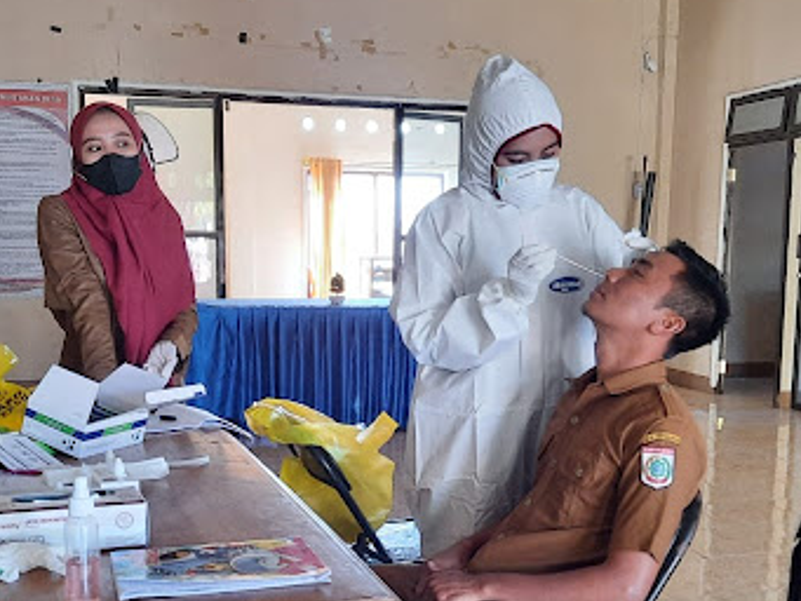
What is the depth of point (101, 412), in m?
1.479
